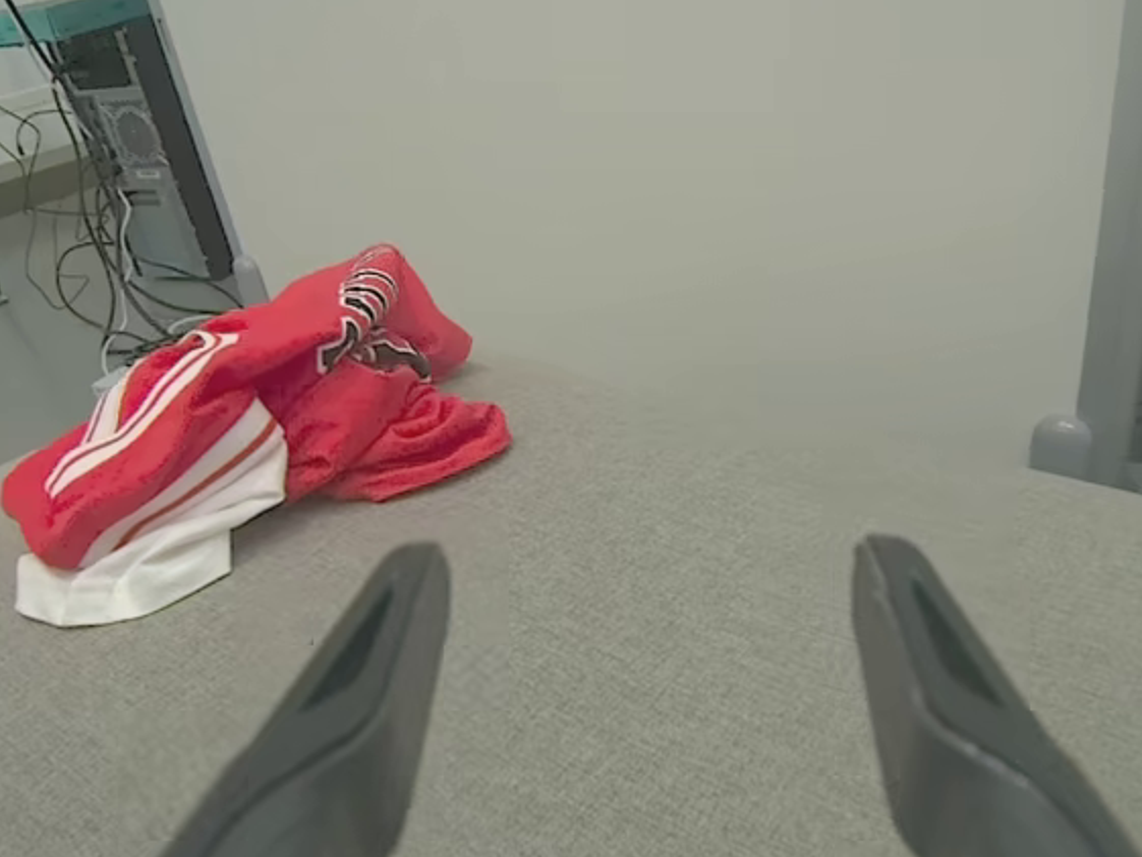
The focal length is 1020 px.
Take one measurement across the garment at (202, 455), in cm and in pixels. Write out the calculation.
True size: about 23.2 cm
Edges: (21, 536), (471, 336)
Size in pixels = sqrt((471 - 21)^2 + (536 - 336)^2) = 492 px
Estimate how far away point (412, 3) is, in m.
0.864
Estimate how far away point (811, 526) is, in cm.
37.9
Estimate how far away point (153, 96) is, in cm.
156.1
